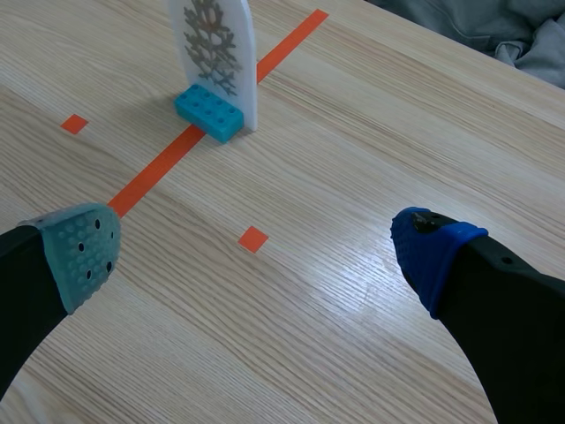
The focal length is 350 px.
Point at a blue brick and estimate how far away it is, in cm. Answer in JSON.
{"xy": [221, 119], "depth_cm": 33.9}
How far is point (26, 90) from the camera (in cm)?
35.5
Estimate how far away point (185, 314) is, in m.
0.272
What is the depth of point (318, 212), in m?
0.328
